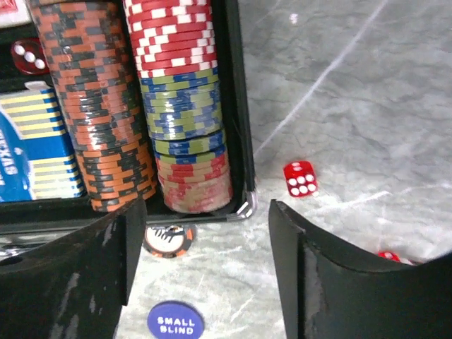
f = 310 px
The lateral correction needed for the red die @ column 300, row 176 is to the right.
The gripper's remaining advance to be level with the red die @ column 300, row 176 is 0.032 metres.
